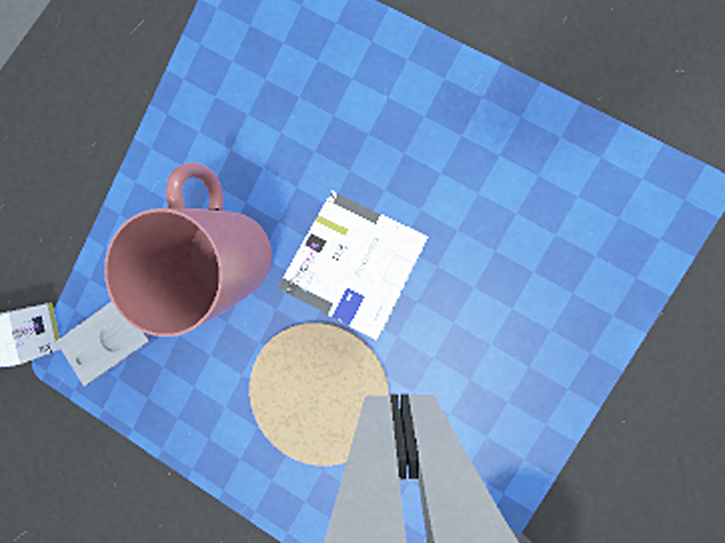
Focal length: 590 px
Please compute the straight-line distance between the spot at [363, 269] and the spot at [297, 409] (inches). 4.6
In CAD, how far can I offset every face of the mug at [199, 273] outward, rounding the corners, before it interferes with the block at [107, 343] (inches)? 1.8
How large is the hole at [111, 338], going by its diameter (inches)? 0.8
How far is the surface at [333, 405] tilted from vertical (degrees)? 90
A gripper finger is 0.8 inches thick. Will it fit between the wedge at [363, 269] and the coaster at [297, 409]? No
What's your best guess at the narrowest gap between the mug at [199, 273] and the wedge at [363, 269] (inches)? 0.6
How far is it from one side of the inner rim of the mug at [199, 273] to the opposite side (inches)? 2.8
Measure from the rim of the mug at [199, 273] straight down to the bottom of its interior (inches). 3.7
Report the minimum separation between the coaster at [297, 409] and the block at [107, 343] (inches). 2.9
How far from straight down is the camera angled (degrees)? 14
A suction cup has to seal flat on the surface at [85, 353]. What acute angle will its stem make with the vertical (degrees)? 2
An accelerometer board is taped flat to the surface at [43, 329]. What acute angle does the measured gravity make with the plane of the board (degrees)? 0
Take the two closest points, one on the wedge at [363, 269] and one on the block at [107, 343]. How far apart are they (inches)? 4.3
